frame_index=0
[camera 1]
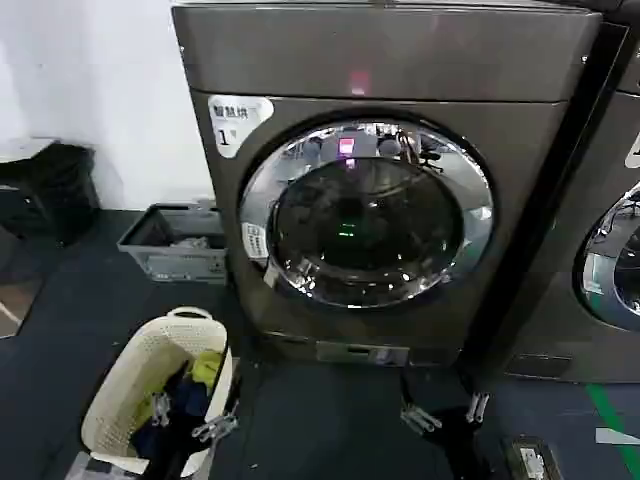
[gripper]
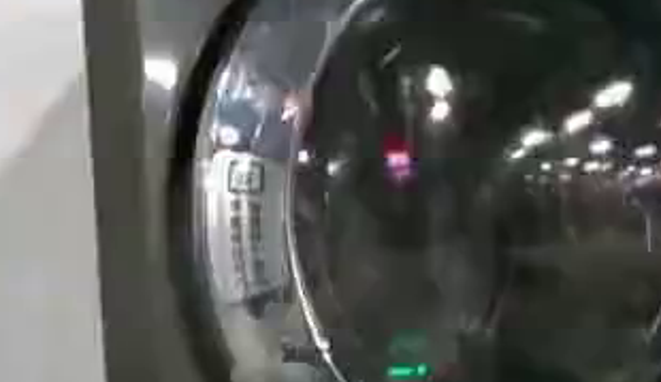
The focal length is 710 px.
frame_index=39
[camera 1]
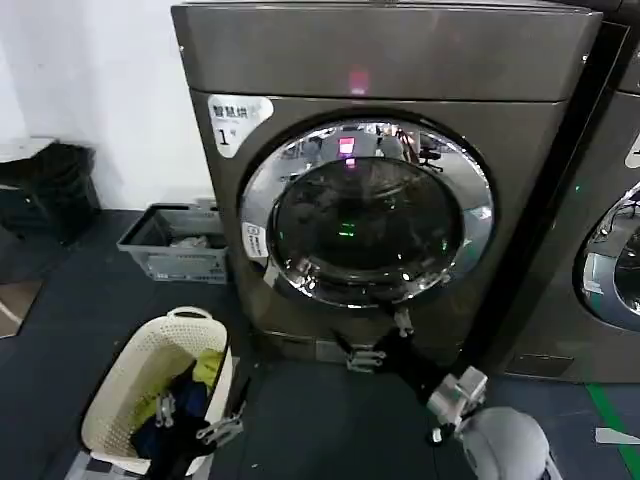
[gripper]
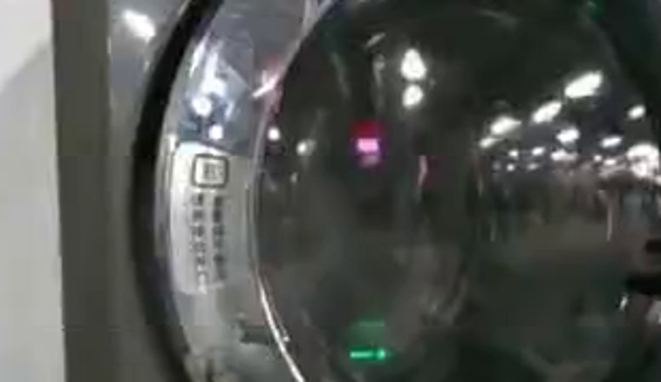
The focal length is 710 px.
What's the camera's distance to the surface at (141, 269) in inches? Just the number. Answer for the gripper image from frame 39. 20.1
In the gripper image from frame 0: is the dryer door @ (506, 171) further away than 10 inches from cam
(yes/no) Yes
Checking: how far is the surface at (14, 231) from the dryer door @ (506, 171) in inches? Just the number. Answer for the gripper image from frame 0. 33.8
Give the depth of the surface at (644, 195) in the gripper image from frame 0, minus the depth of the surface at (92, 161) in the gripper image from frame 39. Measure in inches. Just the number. 5.1
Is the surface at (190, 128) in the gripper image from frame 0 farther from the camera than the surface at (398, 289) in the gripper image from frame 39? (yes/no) No
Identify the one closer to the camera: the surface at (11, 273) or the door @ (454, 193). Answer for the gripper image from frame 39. door @ (454, 193)
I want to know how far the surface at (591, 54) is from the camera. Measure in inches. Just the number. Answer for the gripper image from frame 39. 25.2
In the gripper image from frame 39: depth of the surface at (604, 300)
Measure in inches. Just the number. 25.8
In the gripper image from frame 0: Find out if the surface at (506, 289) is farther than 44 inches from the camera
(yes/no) No
